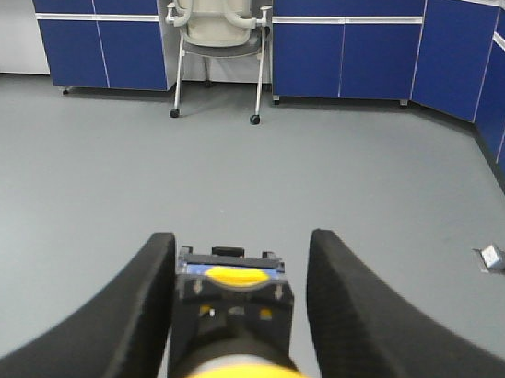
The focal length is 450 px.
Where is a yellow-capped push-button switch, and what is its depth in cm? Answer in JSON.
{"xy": [239, 277], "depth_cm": 11.0}
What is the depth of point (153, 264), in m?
0.10
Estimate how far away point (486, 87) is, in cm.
219.5
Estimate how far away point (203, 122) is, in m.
2.63
